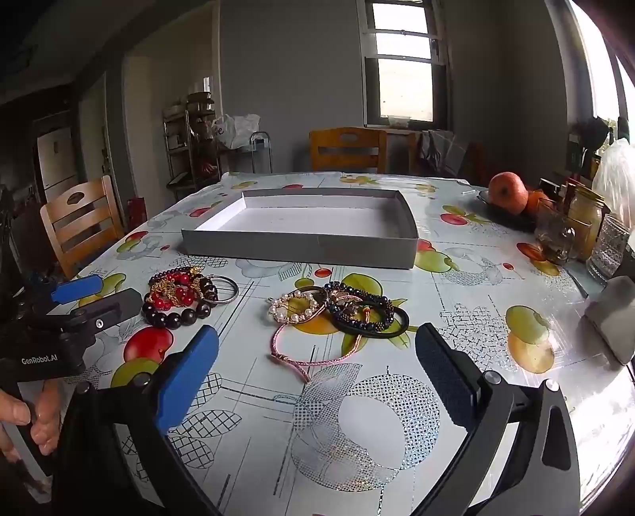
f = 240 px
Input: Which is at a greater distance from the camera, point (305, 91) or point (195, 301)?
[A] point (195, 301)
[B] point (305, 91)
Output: [B] point (305, 91)
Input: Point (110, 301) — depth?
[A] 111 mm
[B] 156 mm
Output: [A] 111 mm
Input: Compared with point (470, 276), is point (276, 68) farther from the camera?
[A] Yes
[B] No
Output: [A] Yes
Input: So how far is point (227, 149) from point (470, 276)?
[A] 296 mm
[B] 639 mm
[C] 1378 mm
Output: [C] 1378 mm
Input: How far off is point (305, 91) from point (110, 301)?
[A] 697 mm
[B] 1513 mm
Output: [B] 1513 mm
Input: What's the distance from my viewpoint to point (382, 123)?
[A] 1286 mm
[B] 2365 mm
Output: [A] 1286 mm
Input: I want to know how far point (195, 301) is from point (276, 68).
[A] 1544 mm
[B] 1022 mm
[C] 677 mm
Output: [A] 1544 mm
